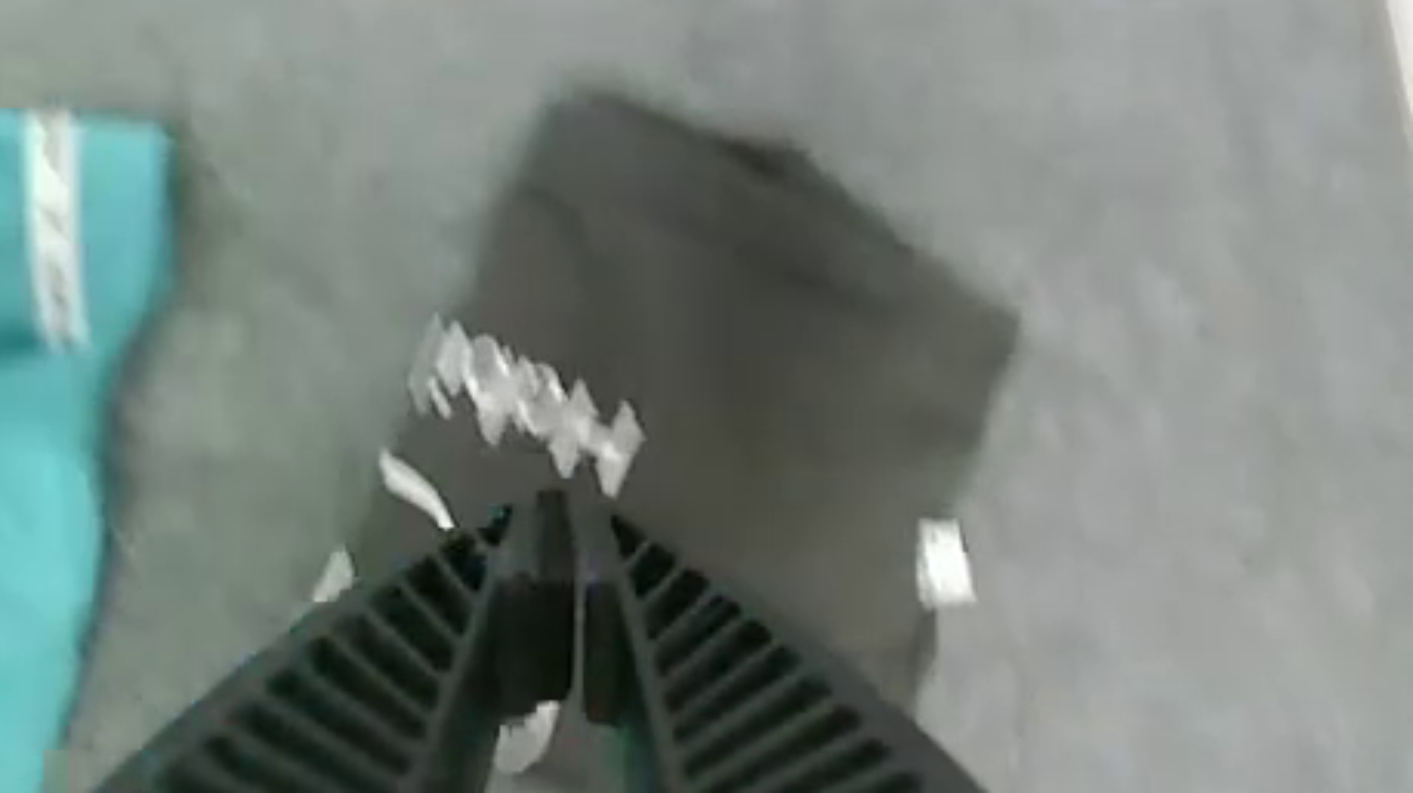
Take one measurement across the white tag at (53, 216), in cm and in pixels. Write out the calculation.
True span ~ 5.5 cm
Edge pixels: (46, 111), (62, 345)
Span in the image = sqrt((62 - 46)**2 + (345 - 111)**2) = 235 px
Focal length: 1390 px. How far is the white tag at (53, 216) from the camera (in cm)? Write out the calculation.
Distance = focal length * true span / span in the image = 1390 * 5.5 / 235 = 32.5 cm
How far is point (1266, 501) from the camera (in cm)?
42.8
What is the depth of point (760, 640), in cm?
11.4
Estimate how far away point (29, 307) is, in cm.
32.1
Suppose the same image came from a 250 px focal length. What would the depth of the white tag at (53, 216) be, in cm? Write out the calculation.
Distance = focal length * true span / span in the image = 250 * 5.5 / 235 = 5.9 cm
